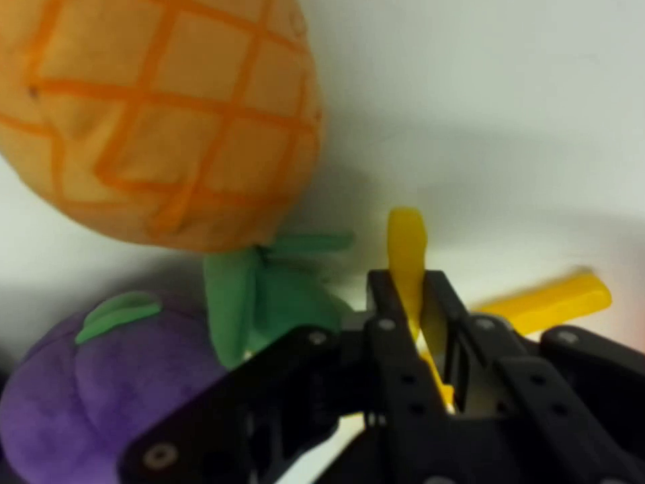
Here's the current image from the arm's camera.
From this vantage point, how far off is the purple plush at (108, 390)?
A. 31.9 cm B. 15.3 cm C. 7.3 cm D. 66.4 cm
B
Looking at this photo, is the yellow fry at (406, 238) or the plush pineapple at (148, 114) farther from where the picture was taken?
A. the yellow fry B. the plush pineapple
A
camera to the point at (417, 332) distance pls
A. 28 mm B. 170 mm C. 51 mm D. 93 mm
B
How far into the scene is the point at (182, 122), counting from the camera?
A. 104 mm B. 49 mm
A
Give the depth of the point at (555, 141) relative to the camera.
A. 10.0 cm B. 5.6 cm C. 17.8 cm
C
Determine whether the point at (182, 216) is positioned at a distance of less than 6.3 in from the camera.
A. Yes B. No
A
